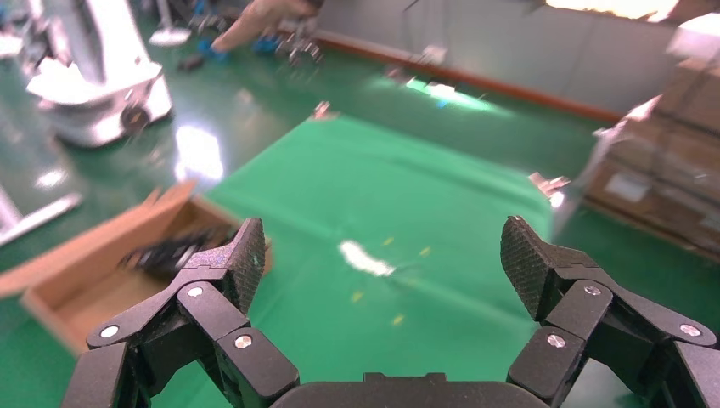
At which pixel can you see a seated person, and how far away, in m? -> no seated person visible
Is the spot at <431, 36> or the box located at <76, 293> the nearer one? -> the box located at <76, 293>
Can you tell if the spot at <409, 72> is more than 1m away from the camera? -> yes
